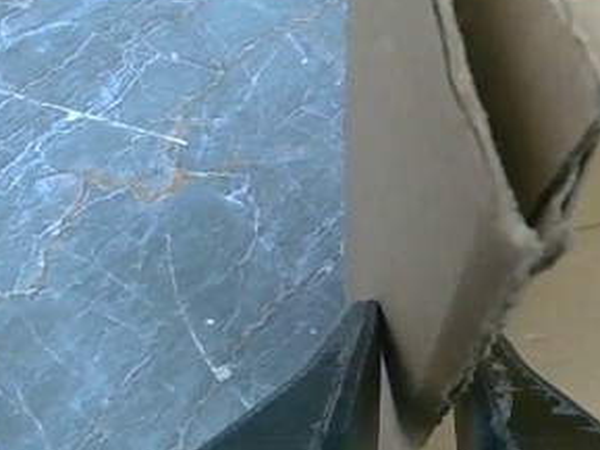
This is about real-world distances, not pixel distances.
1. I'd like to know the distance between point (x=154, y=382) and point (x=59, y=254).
0.048m
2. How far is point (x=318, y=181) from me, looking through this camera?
0.249m
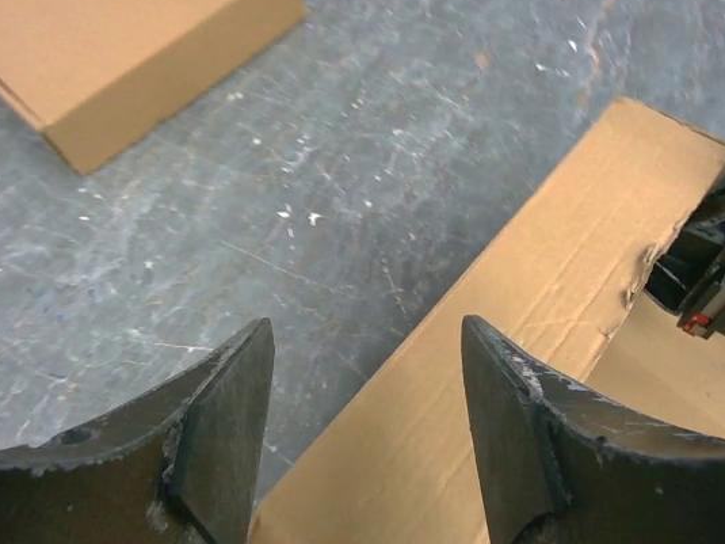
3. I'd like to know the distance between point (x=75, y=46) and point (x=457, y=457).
0.415m
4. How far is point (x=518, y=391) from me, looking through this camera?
0.092m
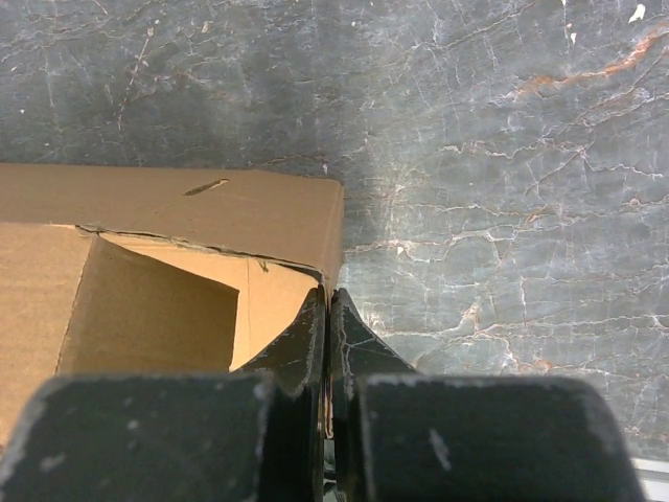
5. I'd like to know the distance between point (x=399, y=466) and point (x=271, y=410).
0.011m
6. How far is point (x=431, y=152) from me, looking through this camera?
0.277m
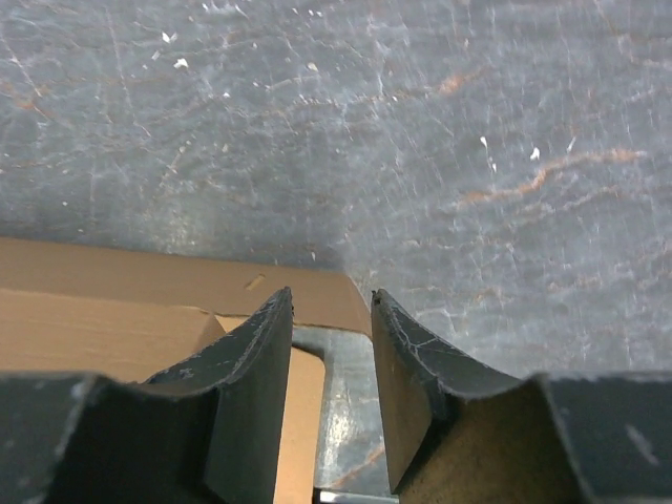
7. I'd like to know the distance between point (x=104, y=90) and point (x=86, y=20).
0.060m
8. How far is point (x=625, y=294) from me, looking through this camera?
0.365m
